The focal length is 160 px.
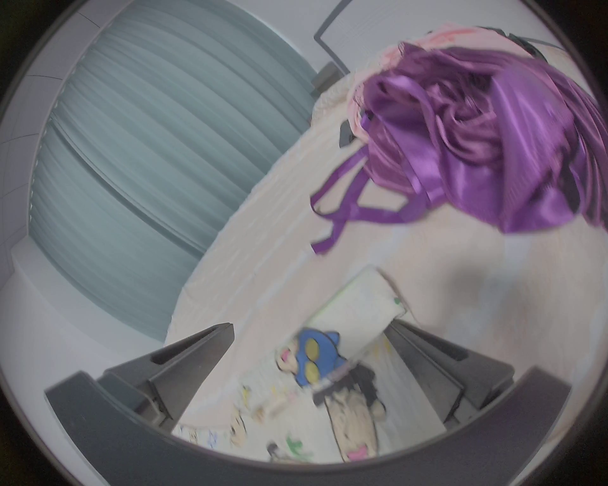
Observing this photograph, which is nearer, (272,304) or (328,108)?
(272,304)

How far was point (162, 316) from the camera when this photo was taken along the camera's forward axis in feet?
4.549

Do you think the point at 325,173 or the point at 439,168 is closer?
the point at 439,168

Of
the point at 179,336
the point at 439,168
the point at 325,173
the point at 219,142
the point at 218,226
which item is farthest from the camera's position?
the point at 218,226

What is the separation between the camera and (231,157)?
3.433 ft

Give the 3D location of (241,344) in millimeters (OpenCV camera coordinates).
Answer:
(-78, 127, 179)

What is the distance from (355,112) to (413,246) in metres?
0.261

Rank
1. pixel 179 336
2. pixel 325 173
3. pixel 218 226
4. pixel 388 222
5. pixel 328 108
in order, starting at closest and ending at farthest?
1. pixel 388 222
2. pixel 325 173
3. pixel 179 336
4. pixel 328 108
5. pixel 218 226

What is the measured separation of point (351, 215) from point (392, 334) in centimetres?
11.3

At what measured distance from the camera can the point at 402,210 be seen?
118 mm

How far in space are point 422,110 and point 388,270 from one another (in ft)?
0.355

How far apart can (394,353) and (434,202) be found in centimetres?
10.3

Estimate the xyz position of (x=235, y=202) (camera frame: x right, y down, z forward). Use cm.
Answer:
(-52.6, -31.7, 119.1)

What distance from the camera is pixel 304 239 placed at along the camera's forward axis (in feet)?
0.686

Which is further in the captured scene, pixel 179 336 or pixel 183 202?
pixel 183 202

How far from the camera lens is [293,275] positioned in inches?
7.21

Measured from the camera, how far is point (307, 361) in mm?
98

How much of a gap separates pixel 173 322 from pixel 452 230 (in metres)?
1.100

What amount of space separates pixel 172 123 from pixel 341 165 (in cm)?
134.8

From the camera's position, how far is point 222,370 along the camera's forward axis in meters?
0.173

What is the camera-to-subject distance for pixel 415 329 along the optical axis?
0.067 metres

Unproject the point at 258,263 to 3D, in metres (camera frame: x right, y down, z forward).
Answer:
(-0.075, 0.034, 0.271)

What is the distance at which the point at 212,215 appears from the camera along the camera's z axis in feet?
3.856
